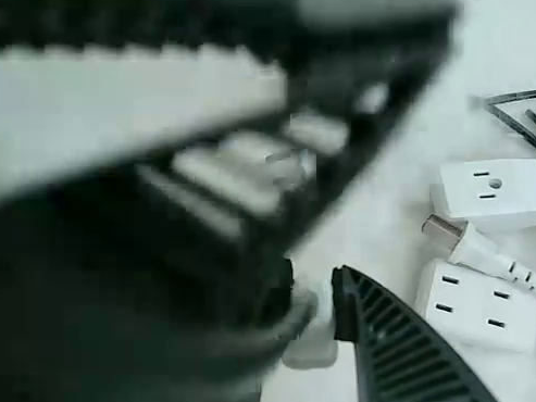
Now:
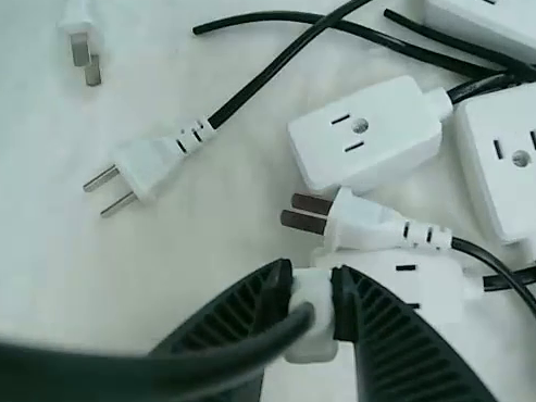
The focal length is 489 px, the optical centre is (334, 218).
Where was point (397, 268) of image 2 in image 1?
[494, 293]
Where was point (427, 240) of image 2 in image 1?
[526, 279]
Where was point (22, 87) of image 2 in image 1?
[239, 74]
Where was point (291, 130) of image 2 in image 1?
[441, 170]
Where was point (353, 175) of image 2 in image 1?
[480, 216]
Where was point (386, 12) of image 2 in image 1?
[527, 111]
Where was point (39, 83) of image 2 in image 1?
[253, 75]
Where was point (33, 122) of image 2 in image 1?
[240, 101]
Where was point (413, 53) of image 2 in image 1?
out of view
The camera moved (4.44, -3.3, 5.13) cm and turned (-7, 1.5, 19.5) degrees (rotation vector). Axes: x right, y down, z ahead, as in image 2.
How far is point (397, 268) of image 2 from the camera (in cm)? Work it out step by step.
Same point in image 1: (494, 293)
Lens distortion: small
Without the rotation = (494, 293) rotated by (7, -1.5, -19.5) degrees = (485, 179)
Shift in y = 179 - 268 = -89 px
Pixels from centre = 179 - 218 = -39 px
Depth = (focal length * move down - pixels from centre * move ahead) / shift = (489 * (-3.3) - (-39) * 5.13) / (-89) = (-1613.7 - (-200.07)) / (-89) = -1413.63 / (-89) = 15.9 cm
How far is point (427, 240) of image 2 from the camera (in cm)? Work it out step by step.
Same point in image 1: (526, 279)
Lens distortion: small
Without the rotation = (526, 279) rotated by (7, -1.5, -19.5) degrees = (511, 155)
Shift in y = 155 - 240 = -85 px
Pixels from centre = 155 - 218 = -63 px
Depth = (focal length * move down - pixels from centre * move ahead) / shift = (489 * (-3.3) - (-63) * 5.13) / (-85) = (-1613.7 - (-323.19)) / (-85) = -1290.51 / (-85) = 15.2 cm
